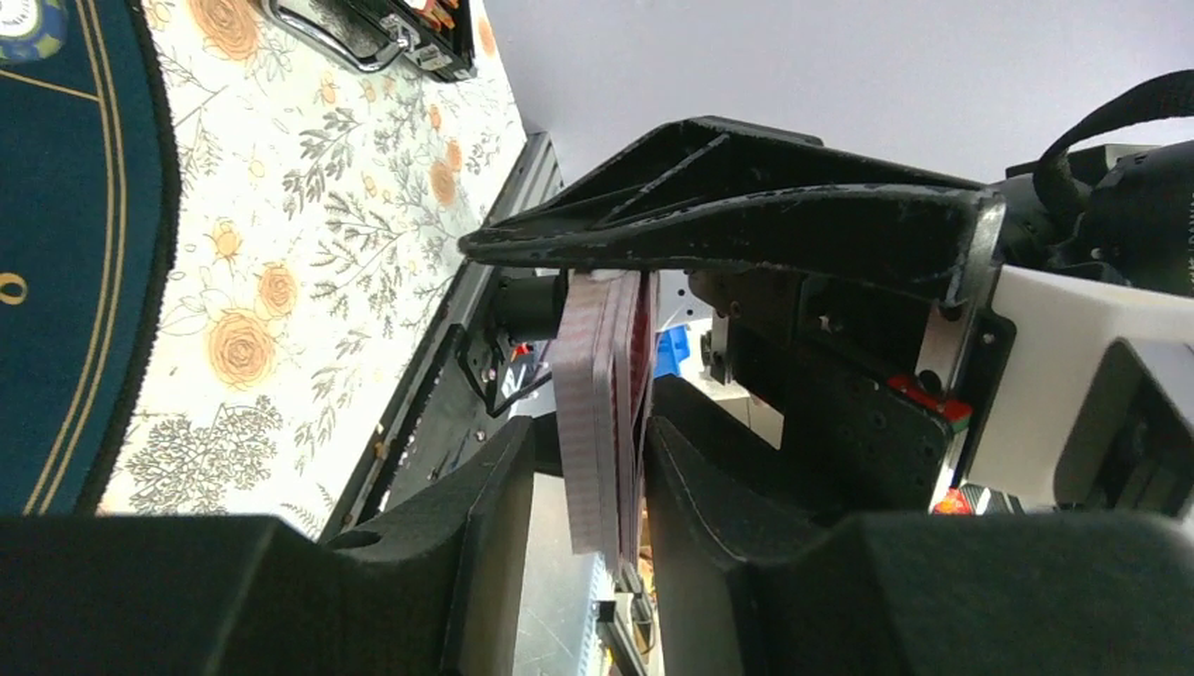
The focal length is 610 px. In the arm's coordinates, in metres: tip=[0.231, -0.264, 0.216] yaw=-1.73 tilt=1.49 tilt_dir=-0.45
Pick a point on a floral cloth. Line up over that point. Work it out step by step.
Floral cloth: pixel (345, 165)
Where the gripper would land: (19, 465)
Error right in the picture ~ 0.117 m
Error up in the picture ~ 0.217 m
Picture right, in the arm's axes = (cos(yaw), sin(yaw)) = (cos(-1.73), sin(-1.73)) = (-0.159, -0.987)
Picture up, in the arm's axes = (-sin(yaw), cos(yaw)) = (0.987, -0.159)
Move = error right * picture right + error up * picture up = 0.117 * (-0.159, -0.987) + 0.217 * (0.987, -0.159) = (0.196, -0.150) m
Goal = tip + move = (0.231, -0.264) + (0.196, -0.150) = (0.427, -0.414) m
Length of the move = sqrt(0.196**2 + (-0.150)**2) = 0.247 m
Already lined up (within 0.02 m)? 0.247 >= 0.02, so no
